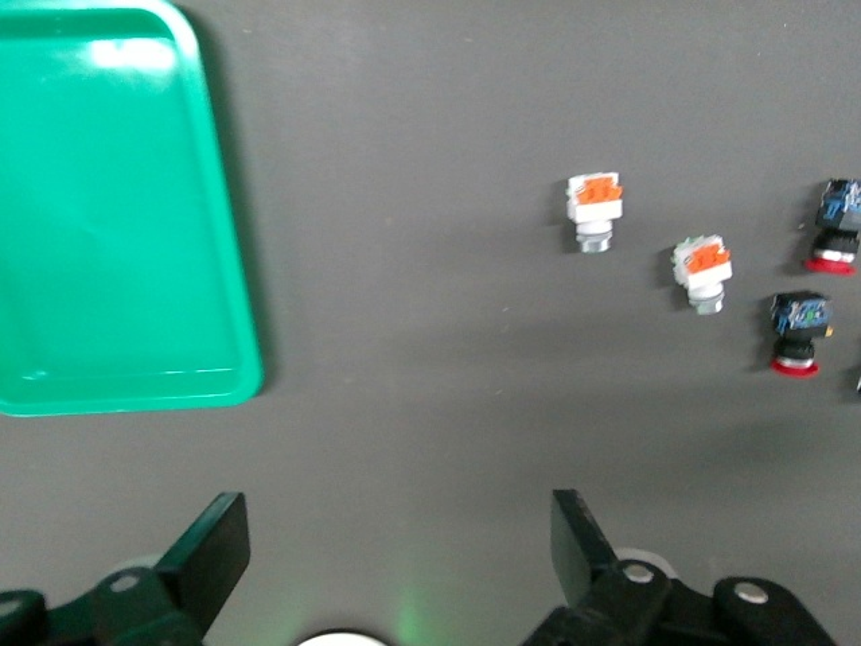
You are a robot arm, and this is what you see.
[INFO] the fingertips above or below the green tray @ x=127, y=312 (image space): Below
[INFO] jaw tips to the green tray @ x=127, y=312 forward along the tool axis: 313 mm
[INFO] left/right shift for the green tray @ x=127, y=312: Left by 270 mm
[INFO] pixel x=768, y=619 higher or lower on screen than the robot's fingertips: Lower
